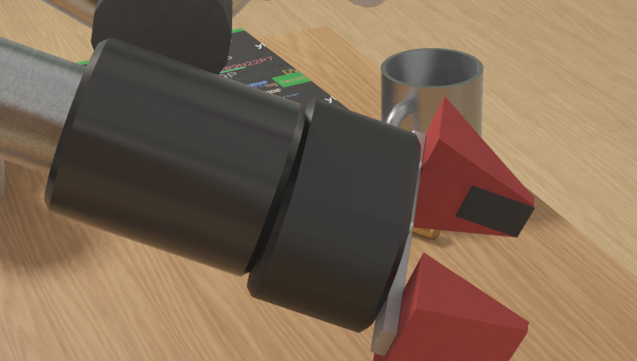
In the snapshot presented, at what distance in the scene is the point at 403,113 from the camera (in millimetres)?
890

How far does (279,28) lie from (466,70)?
2368 millimetres

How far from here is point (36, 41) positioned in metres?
3.258

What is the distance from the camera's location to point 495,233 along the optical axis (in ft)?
1.815

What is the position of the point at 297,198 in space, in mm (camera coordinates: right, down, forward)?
(-7, 6, 478)

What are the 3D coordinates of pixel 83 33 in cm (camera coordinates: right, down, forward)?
(-55.7, -34.7, 329.7)

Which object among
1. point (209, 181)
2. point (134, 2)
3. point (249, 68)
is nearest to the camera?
point (209, 181)

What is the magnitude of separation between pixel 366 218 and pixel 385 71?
45.0 cm

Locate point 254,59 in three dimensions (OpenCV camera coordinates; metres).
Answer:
(-0.051, -0.097, 1.111)

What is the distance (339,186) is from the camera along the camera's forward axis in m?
0.486

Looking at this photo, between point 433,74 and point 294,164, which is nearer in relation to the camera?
point 294,164

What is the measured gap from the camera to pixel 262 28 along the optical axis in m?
3.293

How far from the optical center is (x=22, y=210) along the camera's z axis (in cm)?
92.3

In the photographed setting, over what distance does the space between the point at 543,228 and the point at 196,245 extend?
433 mm

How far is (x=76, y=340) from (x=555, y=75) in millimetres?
2324

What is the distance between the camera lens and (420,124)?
35.81 inches

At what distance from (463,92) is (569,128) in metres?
1.900

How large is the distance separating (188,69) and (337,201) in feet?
0.239

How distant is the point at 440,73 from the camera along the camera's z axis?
961 mm

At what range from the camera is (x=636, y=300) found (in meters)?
0.805

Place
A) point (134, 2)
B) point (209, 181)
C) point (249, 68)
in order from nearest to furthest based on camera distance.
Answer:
point (209, 181) → point (134, 2) → point (249, 68)

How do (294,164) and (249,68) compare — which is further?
(249,68)
